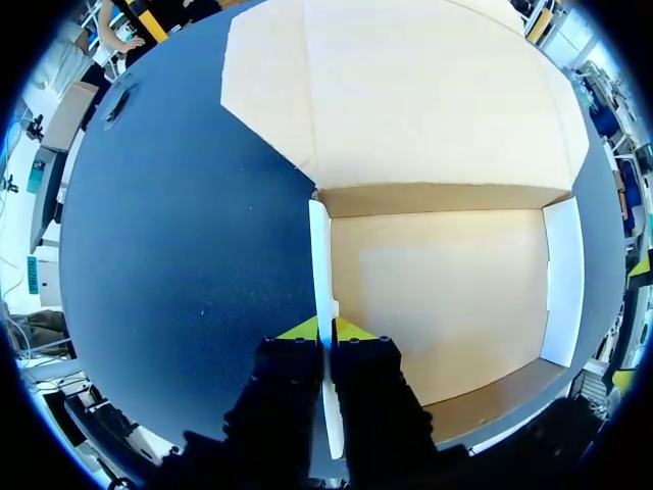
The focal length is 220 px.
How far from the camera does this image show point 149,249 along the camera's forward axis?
0.439 feet

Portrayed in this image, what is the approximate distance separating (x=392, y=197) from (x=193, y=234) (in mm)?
131

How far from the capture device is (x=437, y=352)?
111mm

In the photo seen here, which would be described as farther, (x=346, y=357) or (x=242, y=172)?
(x=242, y=172)

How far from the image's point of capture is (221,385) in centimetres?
11.7

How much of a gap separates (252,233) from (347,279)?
0.064 meters

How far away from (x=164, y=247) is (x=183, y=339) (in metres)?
0.072

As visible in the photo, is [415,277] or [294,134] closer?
[294,134]

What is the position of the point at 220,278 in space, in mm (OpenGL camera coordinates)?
(-70, -25, -126)

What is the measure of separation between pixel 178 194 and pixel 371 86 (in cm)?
15.4

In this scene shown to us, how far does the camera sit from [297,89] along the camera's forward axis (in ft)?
0.217

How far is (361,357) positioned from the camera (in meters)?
0.070

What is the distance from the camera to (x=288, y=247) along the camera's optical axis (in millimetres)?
125

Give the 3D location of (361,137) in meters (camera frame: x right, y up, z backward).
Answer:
(0.012, 0.037, -0.072)

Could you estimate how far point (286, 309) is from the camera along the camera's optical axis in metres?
0.121

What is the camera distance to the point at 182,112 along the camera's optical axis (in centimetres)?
15.0

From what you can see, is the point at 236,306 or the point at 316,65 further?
the point at 236,306

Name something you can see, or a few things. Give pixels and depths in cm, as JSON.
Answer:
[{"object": "box floor", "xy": [439, 296], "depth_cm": 11.5}]
